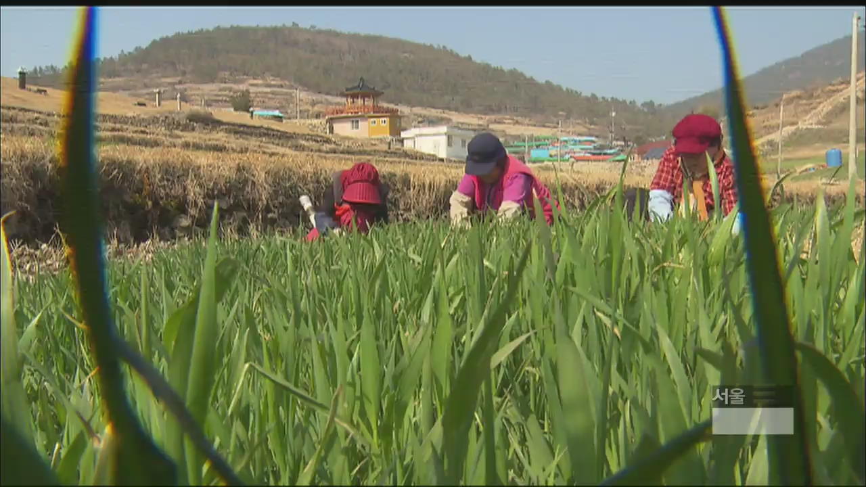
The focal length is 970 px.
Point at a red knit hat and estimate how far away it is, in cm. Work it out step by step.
Pixel: (695, 133)
Edge pixels: (674, 145), (717, 122)
Size in the image = √((717 - 674)² + (145 - 122)²) = 49 px
Physical size ≈ 23.6 cm
Depth = focal length × physical size / size in the image = 970 × 23.6 / 49 = 467.2 cm
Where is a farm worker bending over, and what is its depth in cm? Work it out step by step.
Pixel: (692, 172)
Edge pixels: (664, 220), (718, 122)
Size in the image = √((718 - 664)² + (220 - 122)²) = 112 px
Physical size ≈ 54.7 cm
Depth = focal length × physical size / size in the image = 970 × 54.7 / 112 = 473.7 cm
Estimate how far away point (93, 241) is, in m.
1.902
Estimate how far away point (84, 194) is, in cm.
189.7
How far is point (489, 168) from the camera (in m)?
5.958
